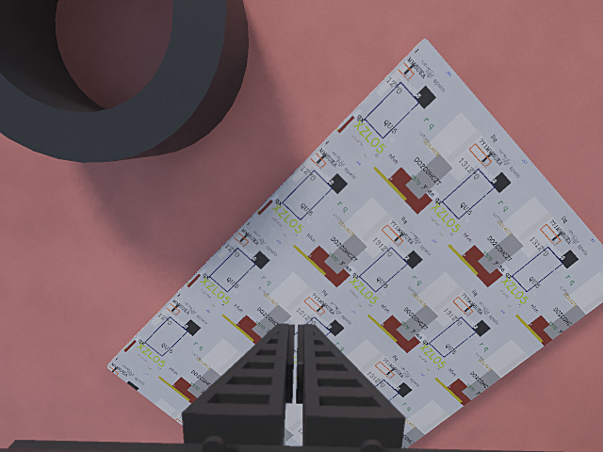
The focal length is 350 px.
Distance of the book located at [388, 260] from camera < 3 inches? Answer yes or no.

no

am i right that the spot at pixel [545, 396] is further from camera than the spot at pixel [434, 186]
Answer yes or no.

yes

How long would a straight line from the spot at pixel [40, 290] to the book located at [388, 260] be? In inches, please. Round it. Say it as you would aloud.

eight inches

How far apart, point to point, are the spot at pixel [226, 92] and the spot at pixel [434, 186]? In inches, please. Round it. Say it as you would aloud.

four inches

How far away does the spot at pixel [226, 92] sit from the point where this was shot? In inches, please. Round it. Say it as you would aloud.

six inches

